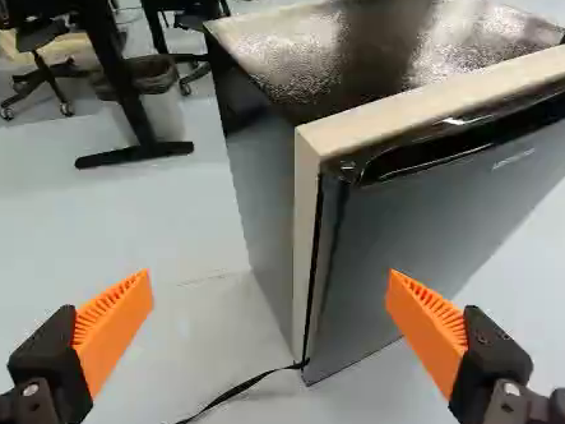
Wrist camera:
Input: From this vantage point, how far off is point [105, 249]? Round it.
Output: It's about 115 cm away.
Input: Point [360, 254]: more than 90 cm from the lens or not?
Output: No
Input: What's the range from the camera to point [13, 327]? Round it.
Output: It's 96 cm away.
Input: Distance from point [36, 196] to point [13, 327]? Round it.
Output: I'd say 64 cm.
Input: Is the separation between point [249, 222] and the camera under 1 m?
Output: Yes
